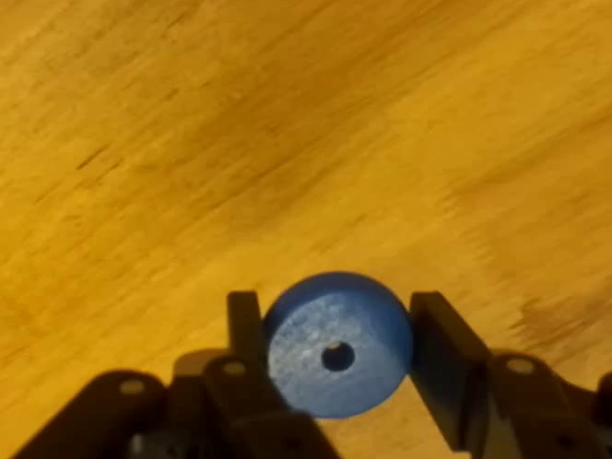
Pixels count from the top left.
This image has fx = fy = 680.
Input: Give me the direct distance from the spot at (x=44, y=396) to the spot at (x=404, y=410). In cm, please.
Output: 12.0 centimeters
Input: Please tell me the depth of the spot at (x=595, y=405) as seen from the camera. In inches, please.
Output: 5.1 inches
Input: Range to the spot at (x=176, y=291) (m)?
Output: 0.210 meters
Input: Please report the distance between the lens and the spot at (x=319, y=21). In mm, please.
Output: 193 millimeters
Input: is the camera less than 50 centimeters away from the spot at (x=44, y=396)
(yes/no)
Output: yes
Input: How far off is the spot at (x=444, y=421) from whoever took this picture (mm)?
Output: 152 millimeters
